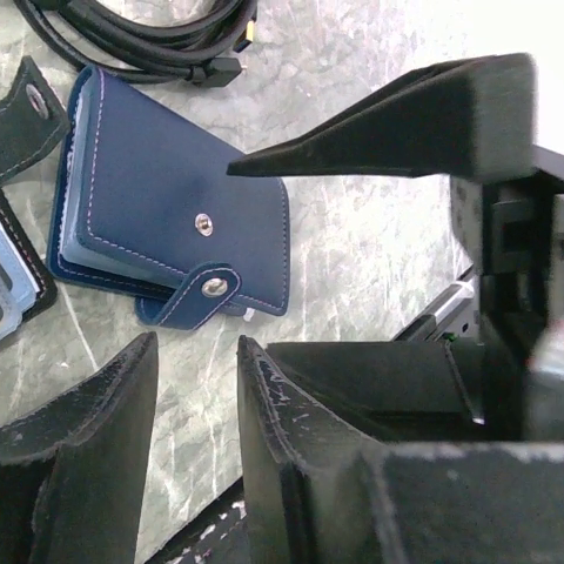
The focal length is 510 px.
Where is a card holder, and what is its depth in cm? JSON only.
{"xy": [169, 229], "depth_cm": 18.4}
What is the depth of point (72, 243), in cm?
16.4
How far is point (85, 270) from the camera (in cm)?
18.2
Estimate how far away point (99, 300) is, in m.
0.193
